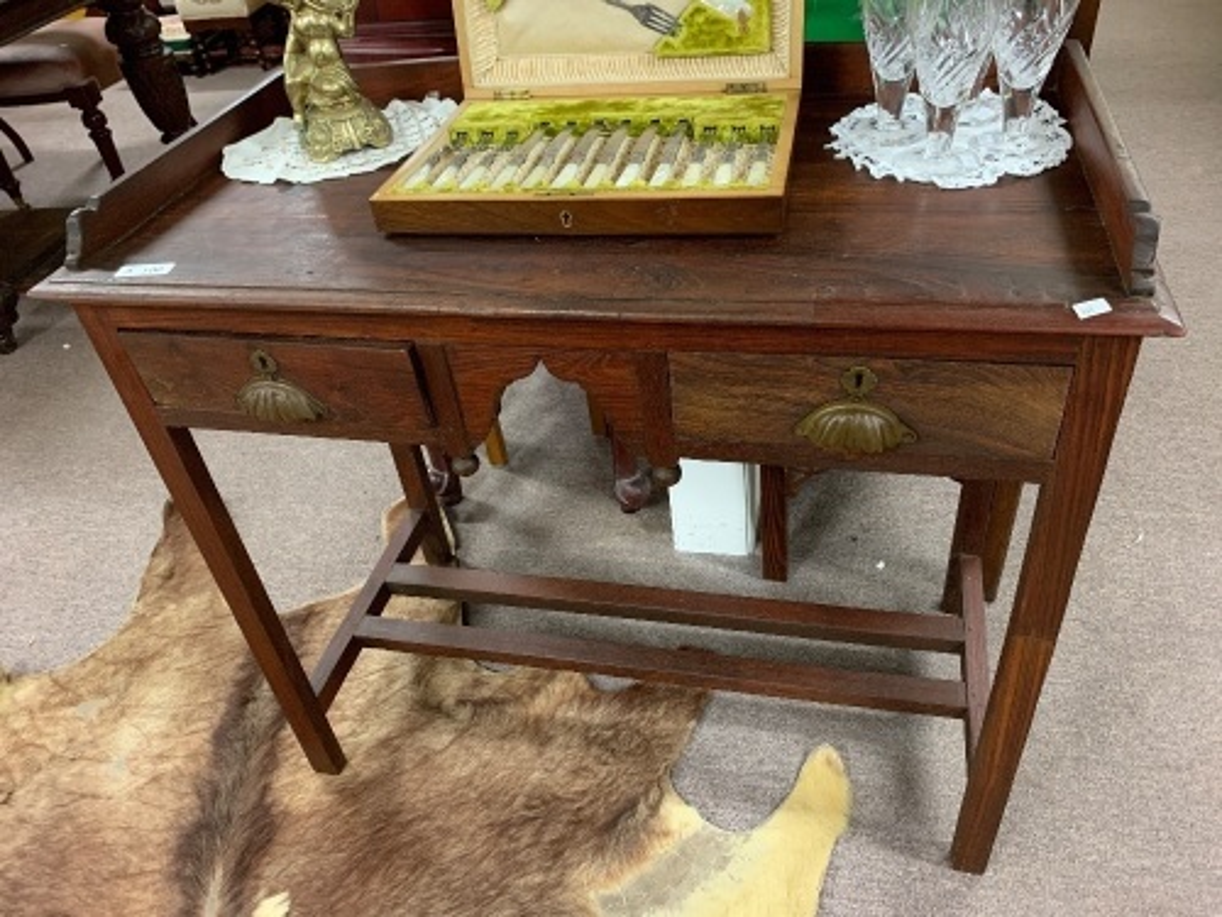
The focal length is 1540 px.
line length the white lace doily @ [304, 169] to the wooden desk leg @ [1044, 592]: 0.83 meters.
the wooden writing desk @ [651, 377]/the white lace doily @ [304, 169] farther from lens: The white lace doily.
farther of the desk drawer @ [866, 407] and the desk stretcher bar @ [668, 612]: The desk stretcher bar.
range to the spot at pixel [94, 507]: 2.41 meters.
